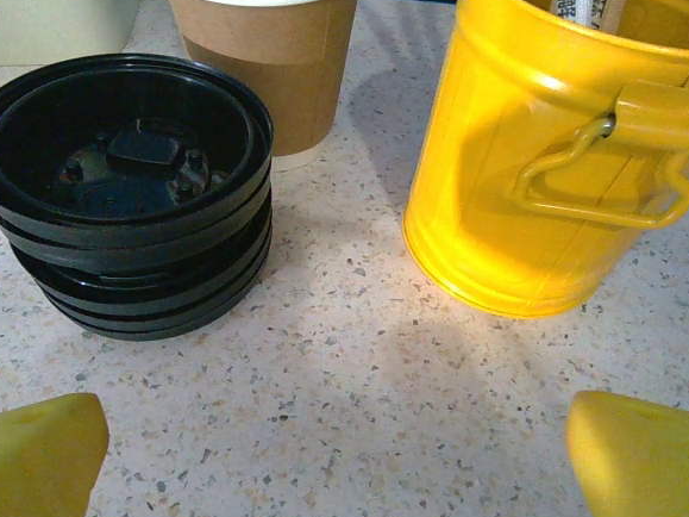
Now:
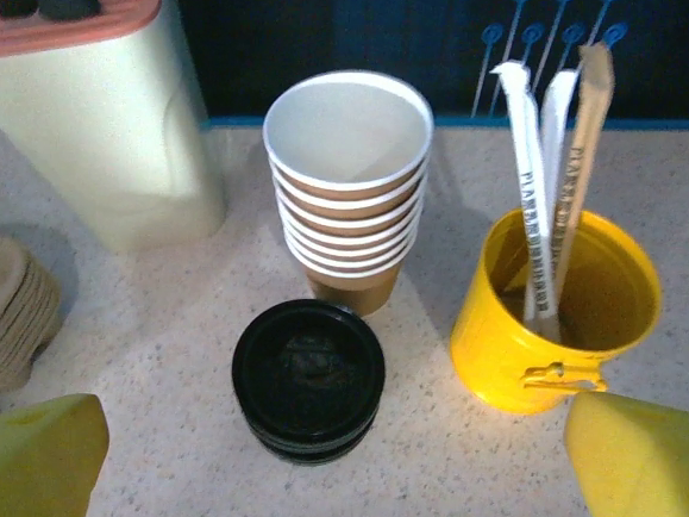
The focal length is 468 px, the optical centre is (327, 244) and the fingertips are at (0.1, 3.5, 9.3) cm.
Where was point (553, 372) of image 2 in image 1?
[596, 131]
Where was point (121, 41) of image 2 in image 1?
out of view
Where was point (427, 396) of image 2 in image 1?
[357, 274]
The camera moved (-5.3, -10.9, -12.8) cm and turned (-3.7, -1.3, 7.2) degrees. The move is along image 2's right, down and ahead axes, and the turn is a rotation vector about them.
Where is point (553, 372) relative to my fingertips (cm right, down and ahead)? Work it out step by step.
Same point in image 1: (596, 131)
Lens distortion: small
With the camera's turn undone = (596, 131) rotated by (3.7, 1.3, -7.2) degrees = (597, 62)
Shift in y = 62 - 372 = -310 px
Pixels from centre = 62 - 244 = -182 px
Depth = (focal length * move down - pixels from centre * move ahead) / shift = (468 * (-10.9) - (-182) * (-12.8)) / (-310) = (-5101.2 - 2329.6) / (-310) = -7430.8 / (-310) = 24.0 cm
Right of the camera = (x - centre x) * depth / focal length = (553 - 327) * 24.0 / 468 = 11.6 cm
Down from the camera = (y - centre y) * depth / focal length = (372 - 244) * 24.0 / 468 = 6.6 cm
Offset = (right, down, depth) - fingertips = (11.6, 6.6, 24.0) - (0.1, 3.5, 9.3) = (11.5, 3.1, 14.7) cm
Would the fingertips close on that exact spot? no
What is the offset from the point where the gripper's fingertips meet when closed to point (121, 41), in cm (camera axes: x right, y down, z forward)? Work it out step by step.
Same point in image 1: out of view, so can't triangulate
Estimated depth: about 26.0 cm
Right of the camera: about -11.6 cm
Down from the camera: about -11.4 cm
Offset = (right, down, depth) - fingertips = (-11.6, -11.4, 26.0) - (0.1, 3.5, 9.3) = (-11.7, -14.9, 16.7) cm
Would the fingertips close on that exact spot? no
